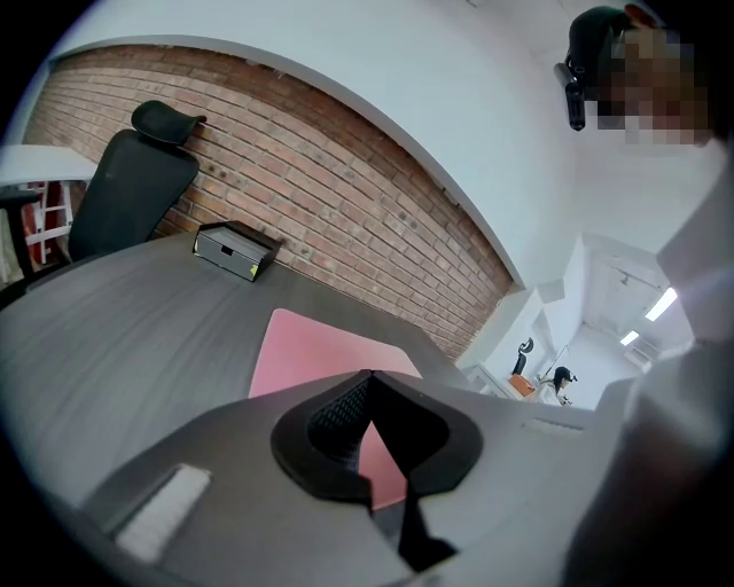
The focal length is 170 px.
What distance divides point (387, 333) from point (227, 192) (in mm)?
838

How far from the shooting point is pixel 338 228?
68.8cm

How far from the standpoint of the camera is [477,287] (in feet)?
3.521

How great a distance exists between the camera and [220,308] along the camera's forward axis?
0.276 m

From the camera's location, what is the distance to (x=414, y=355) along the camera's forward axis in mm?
612

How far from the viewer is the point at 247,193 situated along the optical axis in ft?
1.733

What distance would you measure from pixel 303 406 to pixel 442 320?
1148 mm

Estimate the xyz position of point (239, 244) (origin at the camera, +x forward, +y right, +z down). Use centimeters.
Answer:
(42.0, -37.5, -12.7)

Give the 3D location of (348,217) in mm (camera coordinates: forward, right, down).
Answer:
(681, -90, -297)

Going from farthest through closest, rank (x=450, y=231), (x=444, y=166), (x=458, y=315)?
(x=458, y=315)
(x=450, y=231)
(x=444, y=166)

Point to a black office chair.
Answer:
[133, 184]

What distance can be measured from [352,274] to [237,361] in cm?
60.7

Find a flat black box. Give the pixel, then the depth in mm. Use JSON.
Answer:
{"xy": [234, 250], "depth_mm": 382}

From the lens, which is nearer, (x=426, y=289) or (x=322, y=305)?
(x=322, y=305)

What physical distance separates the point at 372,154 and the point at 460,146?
373mm

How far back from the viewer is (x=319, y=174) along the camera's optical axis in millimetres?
586

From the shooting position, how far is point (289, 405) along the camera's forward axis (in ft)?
0.201

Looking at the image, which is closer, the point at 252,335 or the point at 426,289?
the point at 252,335

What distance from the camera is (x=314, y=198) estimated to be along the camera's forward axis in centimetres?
61.7
